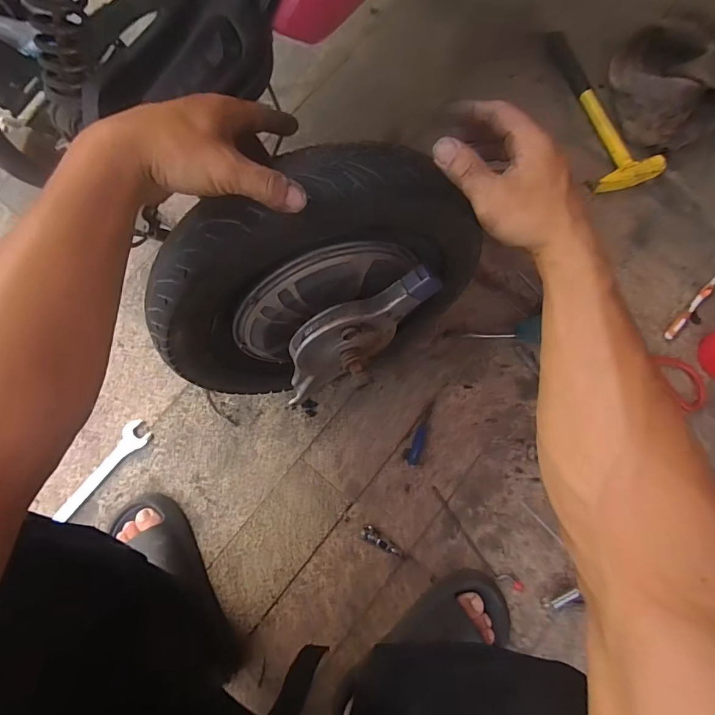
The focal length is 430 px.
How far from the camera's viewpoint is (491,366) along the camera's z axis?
0.661 metres

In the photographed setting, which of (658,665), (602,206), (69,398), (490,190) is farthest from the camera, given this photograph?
(602,206)

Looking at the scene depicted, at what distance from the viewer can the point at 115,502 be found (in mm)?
620

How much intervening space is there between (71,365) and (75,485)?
19.64 inches

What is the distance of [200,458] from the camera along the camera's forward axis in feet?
2.080

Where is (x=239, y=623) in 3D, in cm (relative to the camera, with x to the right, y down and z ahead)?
(-15.8, 35.7, 58.3)

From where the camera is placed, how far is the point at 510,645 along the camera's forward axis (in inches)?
22.39

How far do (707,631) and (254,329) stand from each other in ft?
1.296

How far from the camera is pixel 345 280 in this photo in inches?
16.25

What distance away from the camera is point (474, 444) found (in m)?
0.662

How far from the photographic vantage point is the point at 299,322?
43.1cm

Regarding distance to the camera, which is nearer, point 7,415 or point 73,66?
point 7,415

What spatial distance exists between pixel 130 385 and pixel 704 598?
2.249 feet

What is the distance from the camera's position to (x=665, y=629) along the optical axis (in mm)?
215

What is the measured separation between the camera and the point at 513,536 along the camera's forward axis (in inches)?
23.68

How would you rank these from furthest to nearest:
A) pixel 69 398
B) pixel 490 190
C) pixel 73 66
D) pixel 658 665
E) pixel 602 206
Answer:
pixel 602 206 → pixel 73 66 → pixel 490 190 → pixel 69 398 → pixel 658 665

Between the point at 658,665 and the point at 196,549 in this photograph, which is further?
the point at 196,549

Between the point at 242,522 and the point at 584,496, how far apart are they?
48.6 centimetres

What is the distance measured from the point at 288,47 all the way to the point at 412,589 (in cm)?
92.1

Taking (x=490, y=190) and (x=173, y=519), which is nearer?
(x=490, y=190)

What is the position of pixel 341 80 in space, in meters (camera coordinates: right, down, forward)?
(-0.029, -0.501, 0.787)

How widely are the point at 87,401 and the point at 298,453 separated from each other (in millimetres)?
395

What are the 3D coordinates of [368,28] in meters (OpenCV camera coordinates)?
(0.019, -0.602, 0.795)
